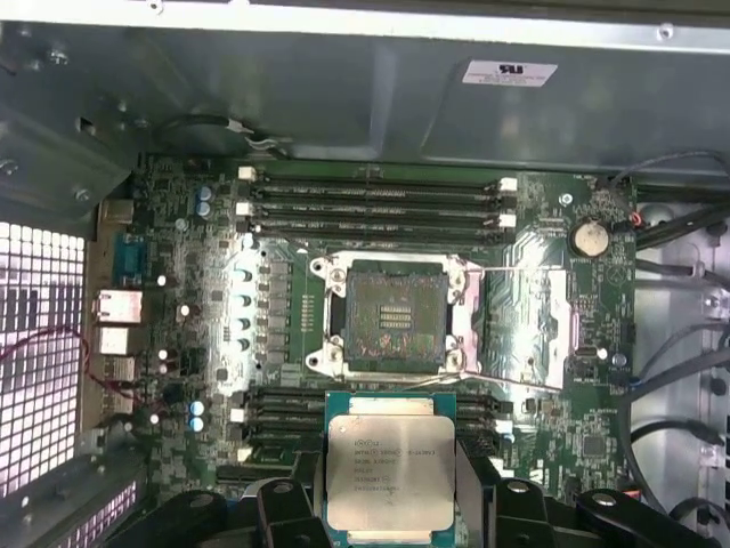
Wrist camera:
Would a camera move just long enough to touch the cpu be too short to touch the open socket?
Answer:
yes
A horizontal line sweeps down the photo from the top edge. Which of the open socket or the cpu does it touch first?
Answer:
the open socket
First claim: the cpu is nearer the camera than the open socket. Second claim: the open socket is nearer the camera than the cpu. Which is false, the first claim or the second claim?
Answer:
the second claim
